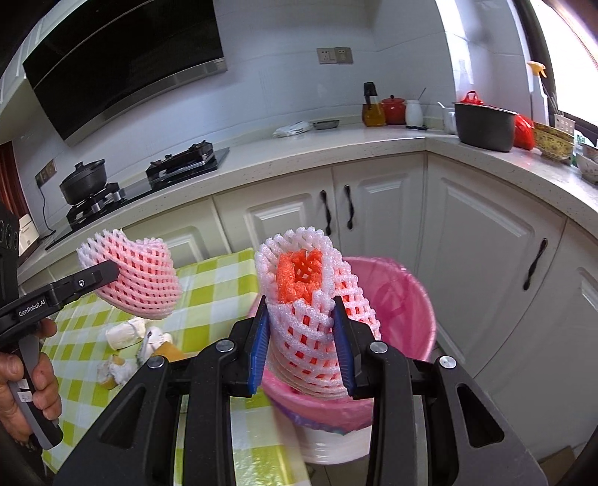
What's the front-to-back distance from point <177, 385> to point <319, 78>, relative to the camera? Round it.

Measured from the camera, point <319, 78> sits behind point <177, 385> by 81cm.

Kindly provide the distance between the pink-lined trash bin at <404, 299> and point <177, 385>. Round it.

Taking depth into account, the pink-lined trash bin at <404, 299> and point <177, 385> are 31cm apart.

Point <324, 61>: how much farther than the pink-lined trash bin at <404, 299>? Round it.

Measured from the camera, point <324, 61> sits behind the pink-lined trash bin at <404, 299> by 52cm.

